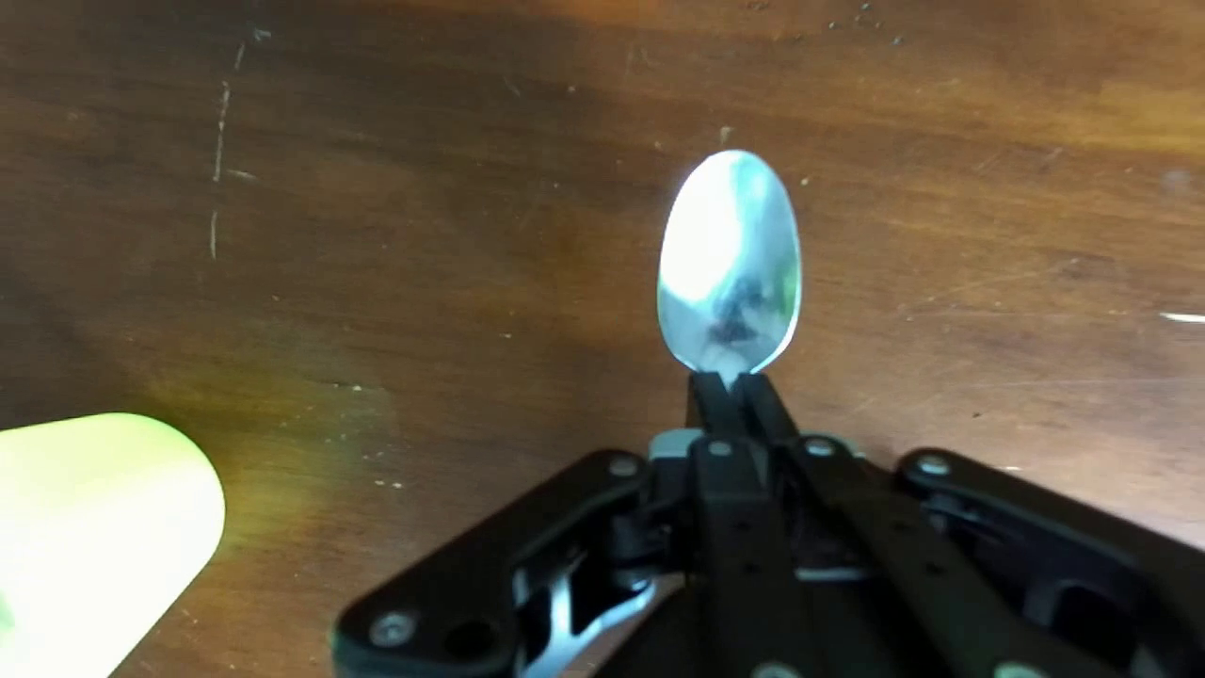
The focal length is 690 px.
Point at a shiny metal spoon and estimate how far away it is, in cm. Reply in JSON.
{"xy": [730, 274], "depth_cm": 16.6}
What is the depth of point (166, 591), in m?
0.184
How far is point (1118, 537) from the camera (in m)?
0.101
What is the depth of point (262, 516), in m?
0.217
